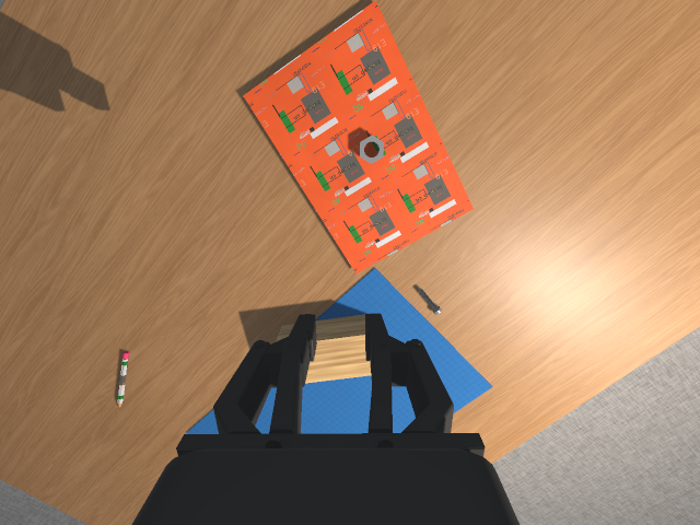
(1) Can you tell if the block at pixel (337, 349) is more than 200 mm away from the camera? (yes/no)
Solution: Yes.
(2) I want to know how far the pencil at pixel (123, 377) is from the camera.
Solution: 46.1 cm.
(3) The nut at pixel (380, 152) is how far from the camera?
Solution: 34.2 cm.
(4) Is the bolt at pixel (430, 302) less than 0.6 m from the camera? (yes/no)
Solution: Yes.
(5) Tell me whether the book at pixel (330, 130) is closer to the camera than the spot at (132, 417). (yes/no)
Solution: Yes.
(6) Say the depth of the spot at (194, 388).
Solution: 47.6 cm.
